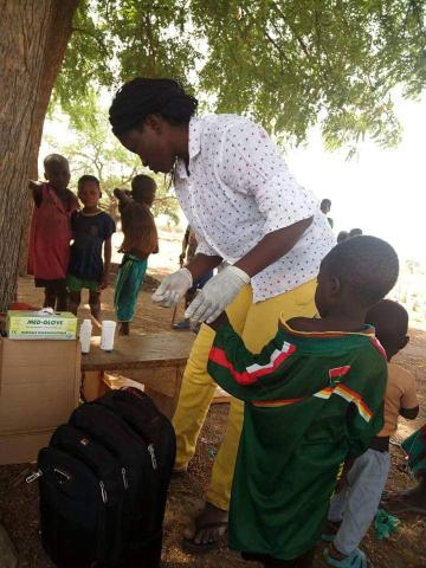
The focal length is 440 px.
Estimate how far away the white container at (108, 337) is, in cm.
237.3
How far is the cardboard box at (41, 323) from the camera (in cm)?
191.5
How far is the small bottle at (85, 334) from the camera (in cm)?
231.6
